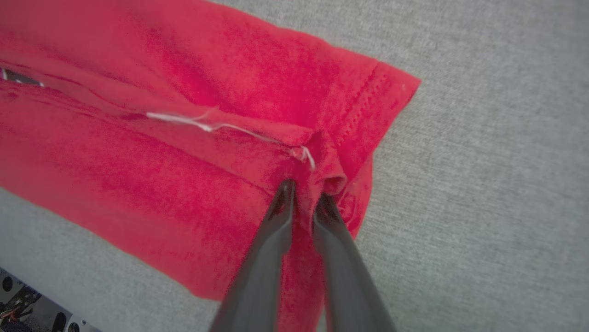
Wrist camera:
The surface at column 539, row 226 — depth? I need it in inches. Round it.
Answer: 4
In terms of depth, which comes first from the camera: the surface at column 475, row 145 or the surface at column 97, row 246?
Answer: surface at column 475, row 145
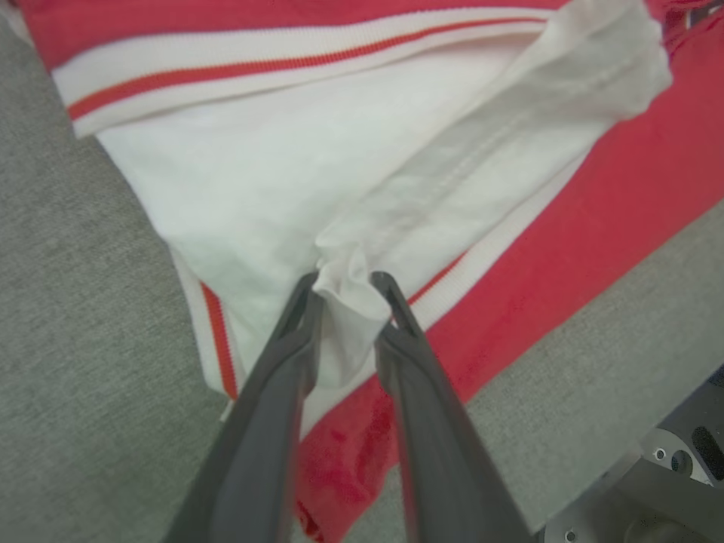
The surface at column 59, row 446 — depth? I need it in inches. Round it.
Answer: 4
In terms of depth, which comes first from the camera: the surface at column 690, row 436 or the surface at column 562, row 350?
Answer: surface at column 562, row 350
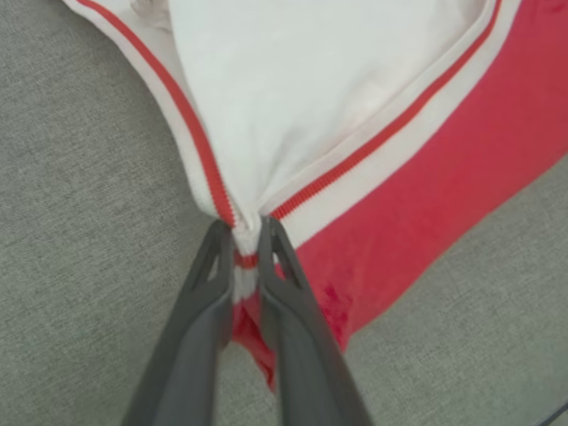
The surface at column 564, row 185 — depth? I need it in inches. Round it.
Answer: 8
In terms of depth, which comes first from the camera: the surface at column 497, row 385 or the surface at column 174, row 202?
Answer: surface at column 174, row 202
